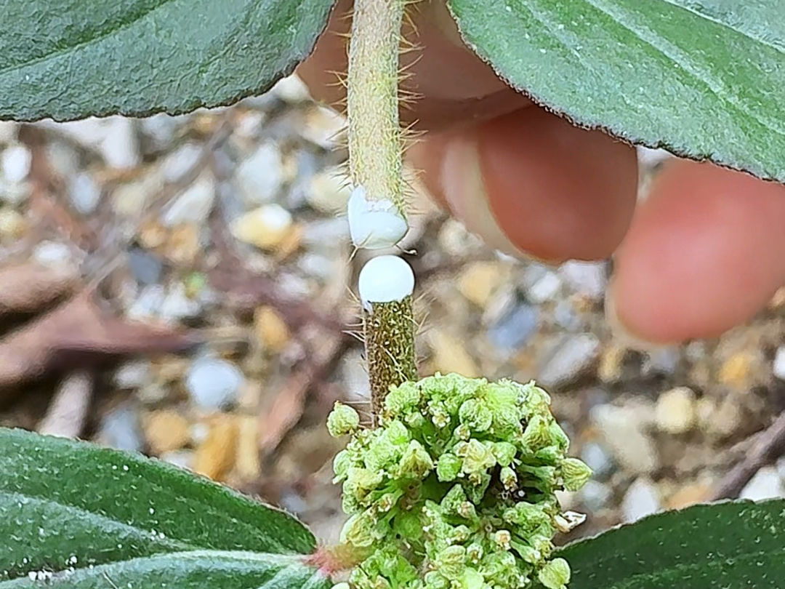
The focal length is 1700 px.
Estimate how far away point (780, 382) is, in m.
0.22
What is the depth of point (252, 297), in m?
0.24
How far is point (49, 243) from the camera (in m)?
0.25
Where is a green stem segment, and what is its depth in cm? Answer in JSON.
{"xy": [389, 347], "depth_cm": 10.2}
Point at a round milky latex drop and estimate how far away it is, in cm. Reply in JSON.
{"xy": [373, 222], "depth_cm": 10.4}
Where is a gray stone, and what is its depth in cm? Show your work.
Position in the image: (627, 435)
Edge pixels: (605, 404), (651, 471)
Span in the image = √((651 − 605)² + (471 − 404)²) = 81 px
Real span ≈ 1.0 cm
Depth = focal length × real span / span in the image = 1700 × 1.0 / 81 = 21.0 cm
